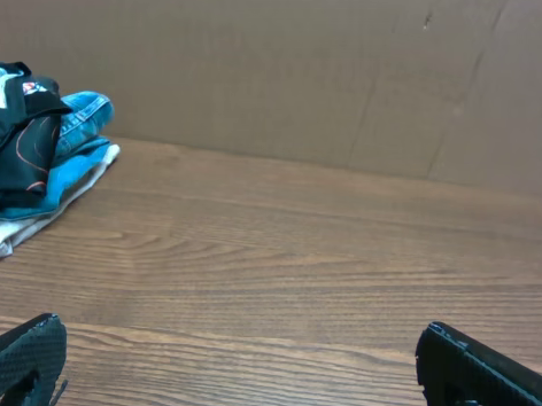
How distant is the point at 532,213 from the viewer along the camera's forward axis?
0.630m

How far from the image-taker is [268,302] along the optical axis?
34.1 cm

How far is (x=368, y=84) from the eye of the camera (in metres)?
0.579

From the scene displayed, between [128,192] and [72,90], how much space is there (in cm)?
23.1

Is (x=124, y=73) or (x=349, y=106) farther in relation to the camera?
(x=349, y=106)

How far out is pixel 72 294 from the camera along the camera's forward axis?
301 mm

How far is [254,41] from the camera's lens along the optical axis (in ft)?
1.757

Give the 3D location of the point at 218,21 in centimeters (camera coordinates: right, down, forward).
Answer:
(-7.4, -25.5, 51.8)

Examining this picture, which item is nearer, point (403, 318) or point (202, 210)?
point (403, 318)

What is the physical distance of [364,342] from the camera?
0.322 metres

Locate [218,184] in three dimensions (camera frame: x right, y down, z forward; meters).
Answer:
(-0.073, -0.026, 0.516)

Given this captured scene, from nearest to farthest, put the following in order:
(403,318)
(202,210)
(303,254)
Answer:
1. (403,318)
2. (303,254)
3. (202,210)

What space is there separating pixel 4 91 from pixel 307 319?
0.379 m

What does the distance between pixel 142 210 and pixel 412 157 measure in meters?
0.459

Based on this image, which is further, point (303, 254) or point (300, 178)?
point (300, 178)

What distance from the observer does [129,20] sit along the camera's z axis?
509 mm

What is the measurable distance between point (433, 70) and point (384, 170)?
0.568ft

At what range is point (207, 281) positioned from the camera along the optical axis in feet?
1.138

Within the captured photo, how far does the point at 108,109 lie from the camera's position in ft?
1.469

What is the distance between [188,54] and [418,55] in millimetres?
338

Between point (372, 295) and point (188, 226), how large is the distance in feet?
0.683

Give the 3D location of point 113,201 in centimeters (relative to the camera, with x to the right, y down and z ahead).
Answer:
(-18.7, -0.2, 42.9)

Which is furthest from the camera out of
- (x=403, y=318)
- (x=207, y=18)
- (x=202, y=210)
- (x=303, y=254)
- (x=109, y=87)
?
(x=109, y=87)
